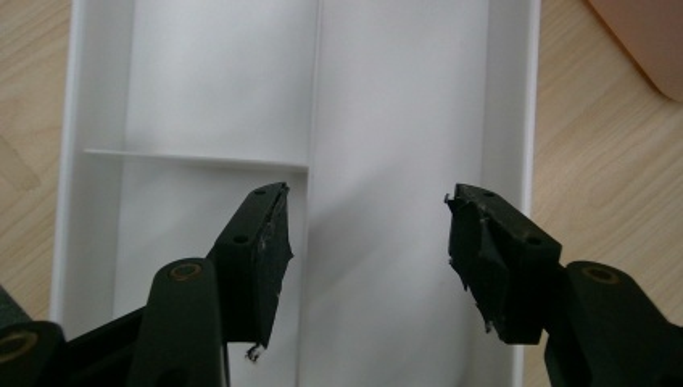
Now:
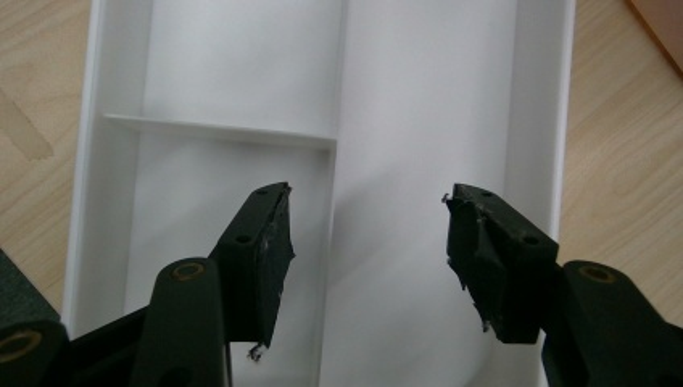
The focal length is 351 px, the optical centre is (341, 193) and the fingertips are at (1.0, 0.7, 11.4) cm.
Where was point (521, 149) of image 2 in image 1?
[494, 163]
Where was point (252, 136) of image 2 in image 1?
[229, 163]
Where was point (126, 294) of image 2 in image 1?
[114, 306]
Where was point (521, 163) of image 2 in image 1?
[494, 177]
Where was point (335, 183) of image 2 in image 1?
[310, 203]
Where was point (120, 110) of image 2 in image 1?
[100, 144]
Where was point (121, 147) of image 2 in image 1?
[104, 177]
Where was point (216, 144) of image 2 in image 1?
[196, 170]
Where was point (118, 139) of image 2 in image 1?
[100, 170]
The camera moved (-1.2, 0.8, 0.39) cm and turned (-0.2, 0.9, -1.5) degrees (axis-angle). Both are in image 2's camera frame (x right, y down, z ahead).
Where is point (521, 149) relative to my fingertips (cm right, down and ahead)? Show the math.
Same point in image 1: (494, 163)
Lens distortion: small
With the camera's turn undone = (494, 163) rotated by (0.2, -0.9, 1.5) degrees = (488, 166)
Shift in x = 488 - 521 = -33 px
Pixels from centre = 488 - 341 = 147 px
Depth = (focal length * move right - pixels from centre * move ahead) / shift = (351 * (-1.2) - 147 * 0.39) / (-33) = (-421.2 - 57.33) / (-33) = -478.53 / (-33) = 14.5 cm
Right of the camera = (x - centre x) * depth / focal length = (521 - 341) * 14.5 / 351 = 7.4 cm
Down from the camera = (y - centre y) * depth / focal length = (149 - 193) * 14.5 / 351 = -1.8 cm
From the fingertips = (right, down, depth) - fingertips = (7.4, -1.8, 14.5) - (1.0, 0.7, 11.4) = (6.4, -2.5, 3.1) cm
Between the fingers? no
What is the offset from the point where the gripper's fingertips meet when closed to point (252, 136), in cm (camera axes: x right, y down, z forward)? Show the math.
Same point in image 1: (229, 163)
Lens distortion: small
With the camera's turn undone = (229, 163) rotated by (0.2, -0.9, 1.5) degrees = (224, 159)
Shift in x = 224 - 252 = -28 px
Pixels from centre = 224 - 341 = -117 px
Depth = (focal length * move right - pixels from centre * move ahead) / shift = (351 * (-1.2) - (-117) * 0.39) / (-28) = (-421.2 - (-45.63)) / (-28) = -375.57 / (-28) = 13.4 cm
Right of the camera = (x - centre x) * depth / focal length = (252 - 341) * 13.4 / 351 = -3.4 cm
Down from the camera = (y - centre y) * depth / focal length = (136 - 193) * 13.4 / 351 = -2.2 cm
From the fingertips = (right, down, depth) - fingertips = (-3.4, -2.2, 13.4) - (1.0, 0.7, 11.4) = (-4.4, -2.9, 2.0) cm
Between the fingers? no
